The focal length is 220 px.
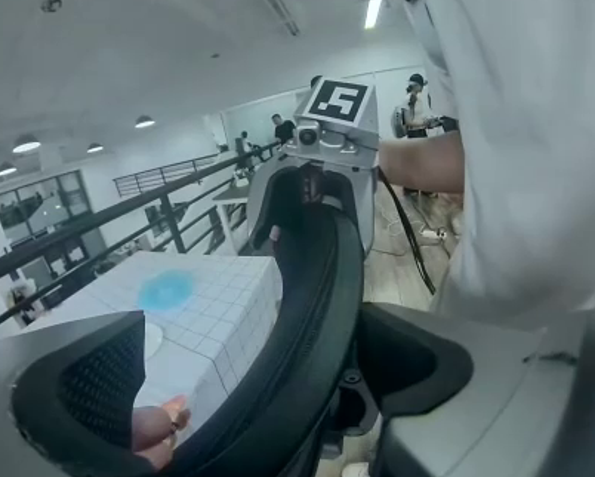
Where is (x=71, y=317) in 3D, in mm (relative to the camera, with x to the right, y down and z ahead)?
(-898, 392, 641)

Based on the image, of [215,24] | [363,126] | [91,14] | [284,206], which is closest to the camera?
[363,126]

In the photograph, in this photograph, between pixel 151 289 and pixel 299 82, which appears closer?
pixel 151 289

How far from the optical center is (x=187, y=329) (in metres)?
0.60

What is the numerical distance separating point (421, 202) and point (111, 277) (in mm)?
3533

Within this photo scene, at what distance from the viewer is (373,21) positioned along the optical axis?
289.8 cm

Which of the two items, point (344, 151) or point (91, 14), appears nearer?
point (344, 151)

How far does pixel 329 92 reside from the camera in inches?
8.61

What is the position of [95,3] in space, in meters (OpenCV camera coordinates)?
(-2.425, -2.925, 1.083)

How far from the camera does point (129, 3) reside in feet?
4.63

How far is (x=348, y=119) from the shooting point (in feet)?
0.69

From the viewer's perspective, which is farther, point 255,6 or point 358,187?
point 255,6

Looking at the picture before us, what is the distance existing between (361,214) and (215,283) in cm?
72.2

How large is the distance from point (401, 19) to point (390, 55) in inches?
33.92

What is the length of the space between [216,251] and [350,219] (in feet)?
7.55

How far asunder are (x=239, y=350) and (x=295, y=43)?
5.93m

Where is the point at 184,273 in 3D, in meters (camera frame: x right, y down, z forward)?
(-0.466, 0.162, 0.872)

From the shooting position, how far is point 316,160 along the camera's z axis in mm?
237

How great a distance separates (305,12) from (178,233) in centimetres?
479.9

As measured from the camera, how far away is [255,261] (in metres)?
0.92

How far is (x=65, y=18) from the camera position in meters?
0.99

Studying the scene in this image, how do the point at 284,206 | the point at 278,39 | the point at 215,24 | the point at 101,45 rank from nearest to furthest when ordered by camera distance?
the point at 284,206 → the point at 101,45 → the point at 215,24 → the point at 278,39

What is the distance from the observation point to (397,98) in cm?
443.5
